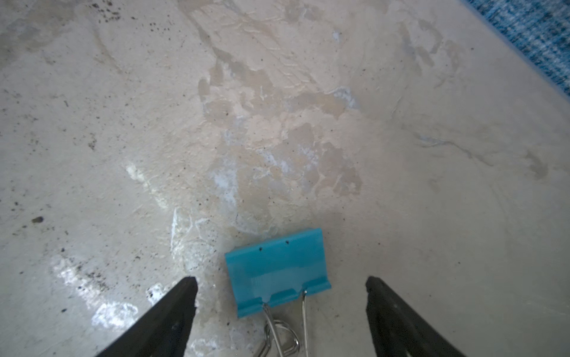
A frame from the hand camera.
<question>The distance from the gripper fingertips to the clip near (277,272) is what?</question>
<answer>0.010m</answer>
